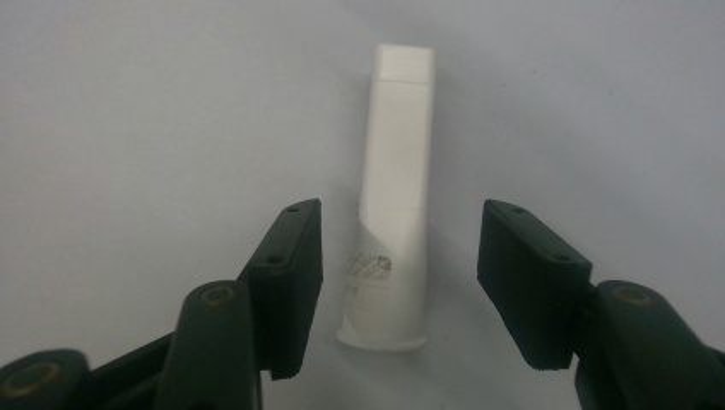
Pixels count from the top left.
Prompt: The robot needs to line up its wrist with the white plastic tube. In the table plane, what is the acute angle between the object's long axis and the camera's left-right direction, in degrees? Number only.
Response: 87

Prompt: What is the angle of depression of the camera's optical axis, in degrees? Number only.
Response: 86

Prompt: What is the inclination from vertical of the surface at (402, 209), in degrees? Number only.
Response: 86

